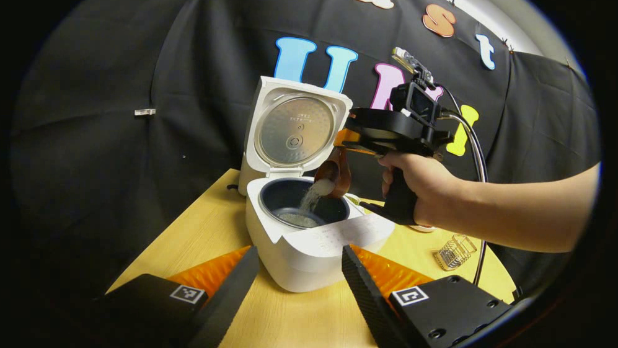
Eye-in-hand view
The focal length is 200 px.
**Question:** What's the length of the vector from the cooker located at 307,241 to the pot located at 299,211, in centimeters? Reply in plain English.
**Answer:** The distance of the cooker located at 307,241 from the pot located at 299,211 is about 27.0 cm.

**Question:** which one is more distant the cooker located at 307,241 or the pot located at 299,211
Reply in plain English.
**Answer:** Between the pot located at 299,211 and the cooker located at 307,241, the one that lies farther from the camera is the pot.

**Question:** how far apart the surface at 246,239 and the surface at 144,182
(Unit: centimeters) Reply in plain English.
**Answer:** Measured in 3D, the distance from the surface at 246,239 to the surface at 144,182 is 65.2 cm.

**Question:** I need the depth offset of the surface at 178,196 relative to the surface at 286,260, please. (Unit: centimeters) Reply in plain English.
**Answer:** Along the optical axis, the surface at 178,196 lies beyond the surface at 286,260 by 55.9 cm.

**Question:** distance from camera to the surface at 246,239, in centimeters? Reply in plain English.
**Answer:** The distance between the lens and the surface at 246,239 is 45.1 cm.

